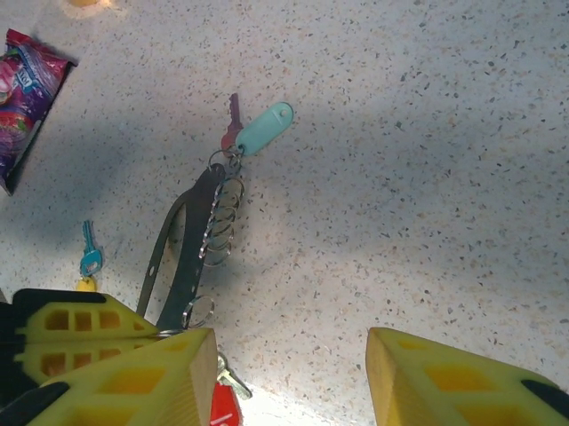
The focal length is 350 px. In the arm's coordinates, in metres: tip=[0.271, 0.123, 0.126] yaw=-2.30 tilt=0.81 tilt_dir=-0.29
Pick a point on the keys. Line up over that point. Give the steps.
Keys: at (87, 264)
Where the gripper would land: (376, 324)
Error right in the image ≈ -0.249 m
Error up in the image ≈ 0.047 m
Image right, in the arm's axes = (cos(yaw), sin(yaw)) = (cos(-2.30), sin(-2.30)) = (-0.666, -0.746)
Image up, in the arm's axes = (-sin(yaw), cos(yaw)) = (0.746, -0.666)
Move = error right × image right + error up × image up = -0.249 × (-0.666, -0.746) + 0.047 × (0.746, -0.666) = (0.201, 0.154) m
Target = tip + move = (0.271, 0.123) + (0.201, 0.154) = (0.472, 0.277) m
Distance to move = √(0.201² + 0.154²) = 0.253 m
Lined up to begin with (within 0.02 m)? 0.253 ≥ 0.02, so no
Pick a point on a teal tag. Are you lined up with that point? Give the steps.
Teal tag: at (265, 129)
Where the gripper would land: (376, 324)
Error right in the image ≈ -0.069 m
Error up in the image ≈ 0.136 m
Image right, in the arm's axes = (cos(yaw), sin(yaw)) = (cos(-2.30), sin(-2.30)) = (-0.666, -0.746)
Image up, in the arm's axes = (-sin(yaw), cos(yaw)) = (0.746, -0.666)
Move = error right × image right + error up × image up = -0.069 × (-0.666, -0.746) + 0.136 × (0.746, -0.666) = (0.147, -0.039) m
Target = tip + move = (0.271, 0.123) + (0.147, -0.039) = (0.418, 0.084) m
Distance to move = √(0.147² + (-0.039)²) = 0.152 m
Lined up (within 0.02 m)? 0.152 ≥ 0.02, so no
